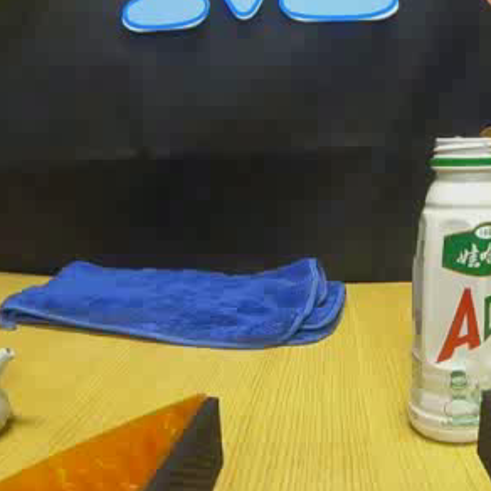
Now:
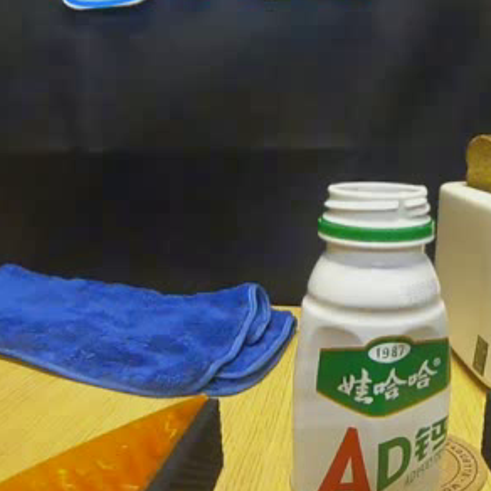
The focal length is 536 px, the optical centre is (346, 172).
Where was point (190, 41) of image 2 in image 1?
[238, 58]
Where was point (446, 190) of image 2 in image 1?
hidden
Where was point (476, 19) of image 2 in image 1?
[475, 34]
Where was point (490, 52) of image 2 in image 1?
[487, 62]
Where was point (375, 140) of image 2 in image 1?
[396, 139]
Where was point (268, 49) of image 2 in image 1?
[304, 63]
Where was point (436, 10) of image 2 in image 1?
[441, 27]
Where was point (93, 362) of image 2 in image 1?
[192, 326]
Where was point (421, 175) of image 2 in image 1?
hidden
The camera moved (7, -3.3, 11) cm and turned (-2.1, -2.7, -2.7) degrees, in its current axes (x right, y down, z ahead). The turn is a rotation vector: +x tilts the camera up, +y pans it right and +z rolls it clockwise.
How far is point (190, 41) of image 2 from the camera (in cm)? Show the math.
Match in image 1: (238, 58)
Lens distortion: too large to triangulate
Estimated depth: about 52.6 cm
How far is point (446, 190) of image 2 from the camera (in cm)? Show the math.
Match in image 1: hidden, so can't triangulate
Estimated depth: about 46.8 cm
